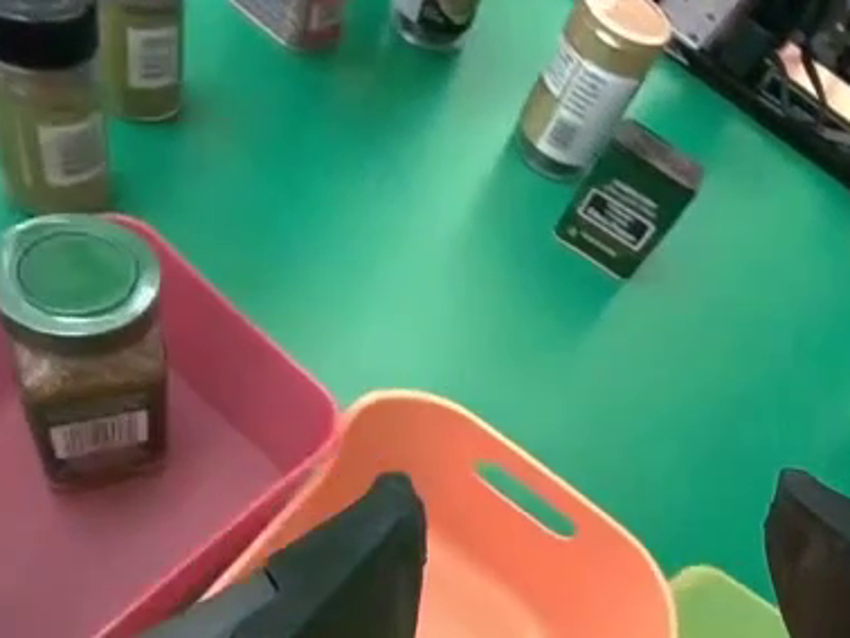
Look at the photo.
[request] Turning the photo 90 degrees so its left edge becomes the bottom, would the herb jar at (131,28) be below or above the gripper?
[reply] below
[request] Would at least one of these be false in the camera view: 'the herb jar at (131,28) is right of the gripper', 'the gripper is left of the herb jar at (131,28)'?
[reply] yes
